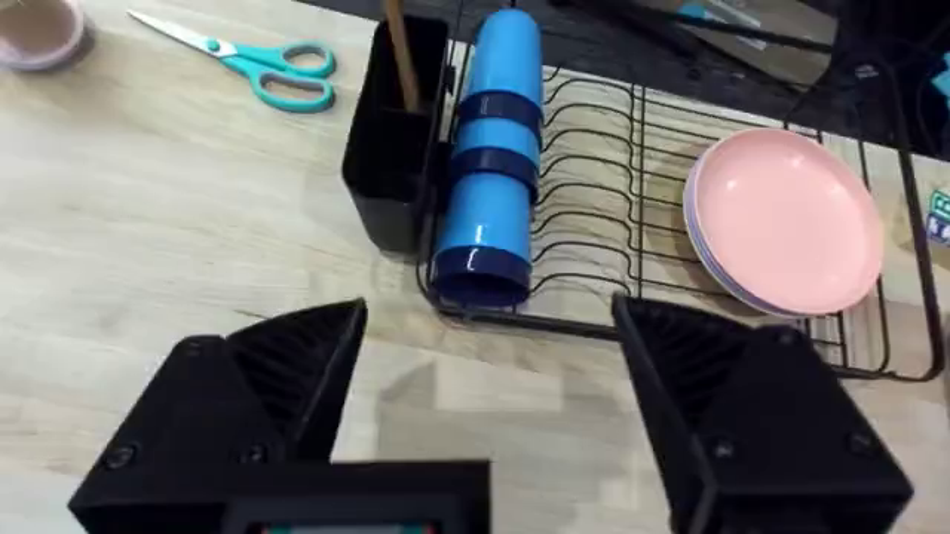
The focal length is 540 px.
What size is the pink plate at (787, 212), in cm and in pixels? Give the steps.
Physical size ≈ 17.4 cm
Edge pixels: (714, 147), (863, 296)
Size in pixels = sqrt((863 - 714)^2 + (296 - 147)^2) = 211 px
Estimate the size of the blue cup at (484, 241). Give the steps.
Physical size ≈ 10.3 cm
Edge pixels: (480, 304), (490, 173)
Size in pixels = sqrt((490 - 480)^2 + (304 - 173)^2) = 131 px
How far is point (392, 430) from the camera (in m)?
0.418
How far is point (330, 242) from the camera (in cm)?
46.2
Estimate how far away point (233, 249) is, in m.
0.448
